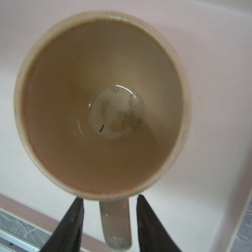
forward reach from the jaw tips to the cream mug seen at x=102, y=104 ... 8 cm
